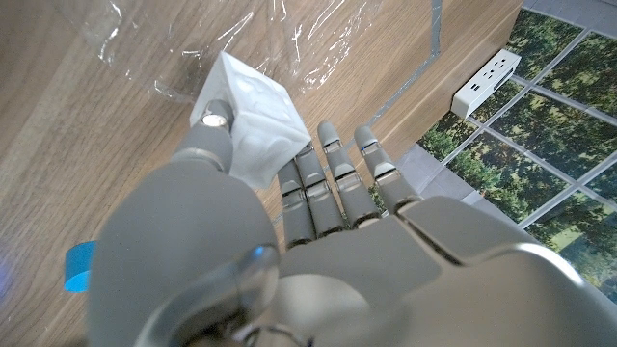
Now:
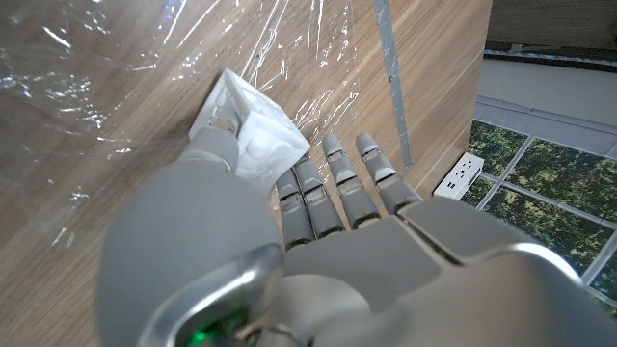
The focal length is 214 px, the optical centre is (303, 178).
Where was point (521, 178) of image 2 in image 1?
[555, 81]
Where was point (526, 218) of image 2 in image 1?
[546, 124]
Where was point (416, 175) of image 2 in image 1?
[439, 72]
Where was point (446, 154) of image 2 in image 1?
[477, 50]
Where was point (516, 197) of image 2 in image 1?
[542, 102]
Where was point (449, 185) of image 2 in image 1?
[473, 87]
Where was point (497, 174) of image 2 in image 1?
[530, 78]
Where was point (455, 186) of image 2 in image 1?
[479, 88]
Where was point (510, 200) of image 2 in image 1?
[535, 106]
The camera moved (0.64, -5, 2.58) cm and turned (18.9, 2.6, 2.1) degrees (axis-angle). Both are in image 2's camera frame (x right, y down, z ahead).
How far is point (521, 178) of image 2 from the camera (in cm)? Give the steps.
Same point in image 1: (555, 81)
Lens distortion: small, but non-square pixels can throw off triangulation
Depth by eye ≈ 53.9 cm
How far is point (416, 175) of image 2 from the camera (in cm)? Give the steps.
Same point in image 1: (439, 72)
Lens distortion: small, but non-square pixels can throw off triangulation
Depth by eye ≈ 45.4 cm
